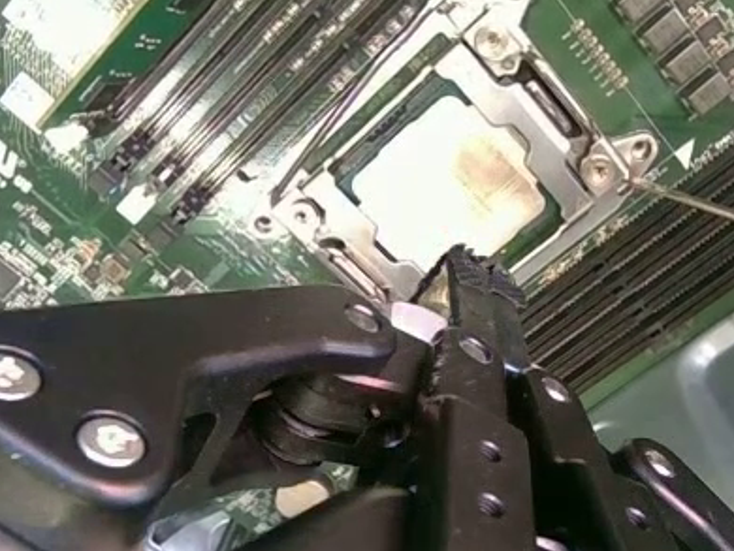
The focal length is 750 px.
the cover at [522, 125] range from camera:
0.199 m
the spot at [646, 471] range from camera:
0.110 m
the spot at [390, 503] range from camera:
0.083 m
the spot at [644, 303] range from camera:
0.224 m
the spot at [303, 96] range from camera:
0.204 m
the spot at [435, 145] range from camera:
0.202 m
